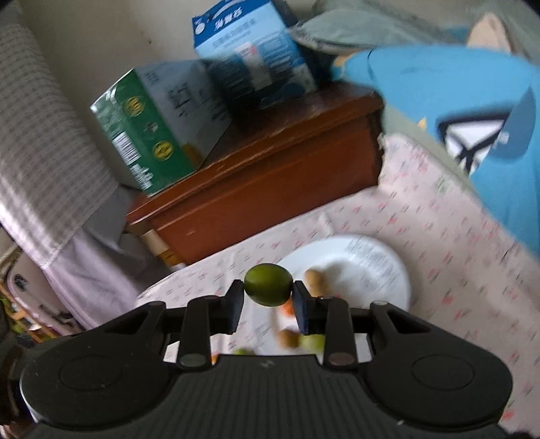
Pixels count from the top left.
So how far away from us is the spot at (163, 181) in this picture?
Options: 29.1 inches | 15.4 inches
15.4 inches
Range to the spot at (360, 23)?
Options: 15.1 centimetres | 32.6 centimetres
32.6 centimetres
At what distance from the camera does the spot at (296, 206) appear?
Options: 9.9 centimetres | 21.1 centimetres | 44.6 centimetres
44.6 centimetres
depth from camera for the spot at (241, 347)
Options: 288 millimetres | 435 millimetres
288 millimetres
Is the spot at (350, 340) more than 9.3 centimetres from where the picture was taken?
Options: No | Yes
No
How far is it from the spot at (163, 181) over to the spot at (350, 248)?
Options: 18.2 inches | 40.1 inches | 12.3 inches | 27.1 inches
12.3 inches
